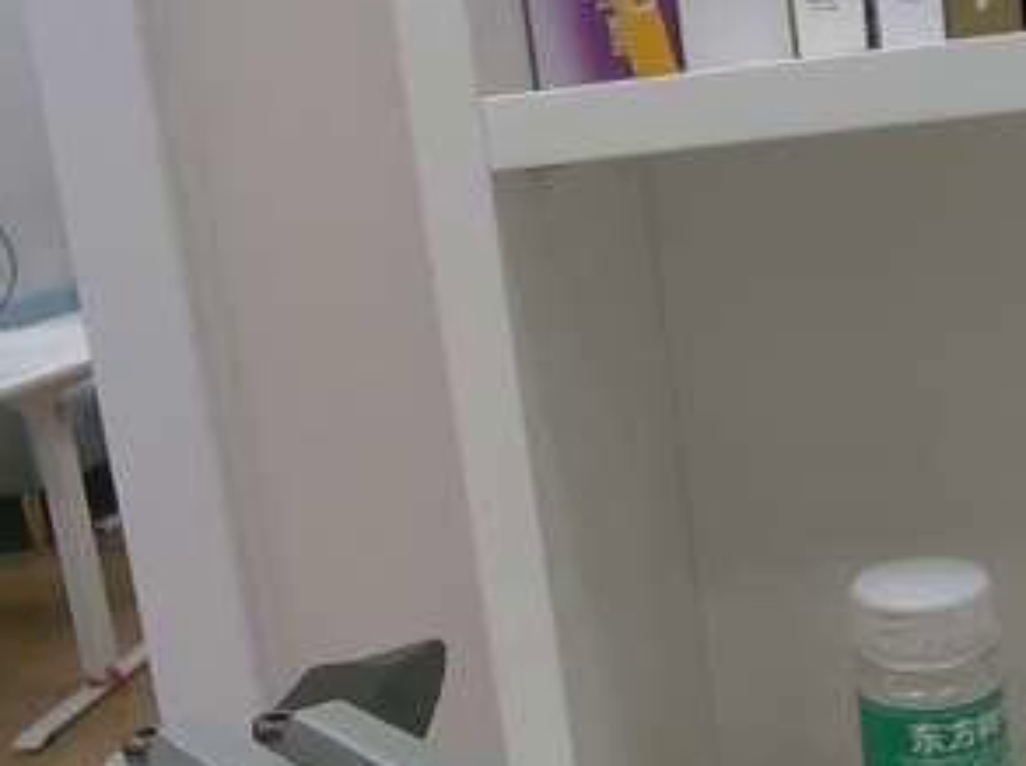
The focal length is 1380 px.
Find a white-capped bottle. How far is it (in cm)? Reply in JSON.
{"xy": [929, 676], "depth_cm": 36.5}
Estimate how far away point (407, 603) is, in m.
0.63
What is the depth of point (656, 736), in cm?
47.5
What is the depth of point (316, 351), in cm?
61.6
